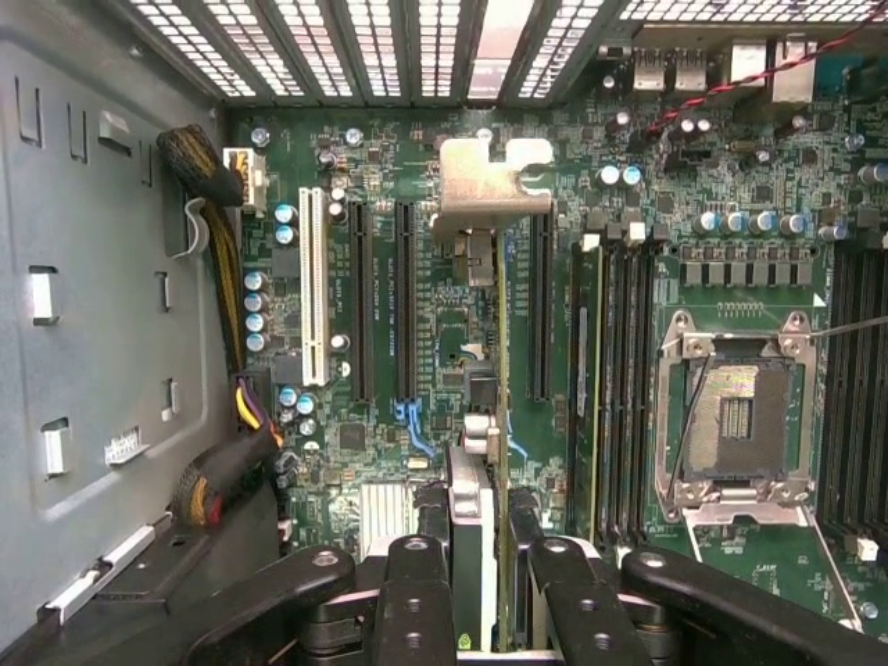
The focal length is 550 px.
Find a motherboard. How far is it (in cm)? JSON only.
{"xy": [416, 335], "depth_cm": 25.3}
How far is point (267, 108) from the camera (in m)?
0.242
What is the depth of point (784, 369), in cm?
25.7
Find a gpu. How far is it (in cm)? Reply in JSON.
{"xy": [479, 348], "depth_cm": 24.7}
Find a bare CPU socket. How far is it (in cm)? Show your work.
Position in the image: (736, 416)
Endpoints: (734, 509), (736, 331)
Size in the image = sqrt((736 - 734)**2 + (509 - 331)**2) = 178 px
Actual size ~ 8.4 cm
Distance from the camera = focal length * actual size / size in the image = 550 * 8.4 / 178 = 26.0 cm
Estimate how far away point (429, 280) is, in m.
0.251
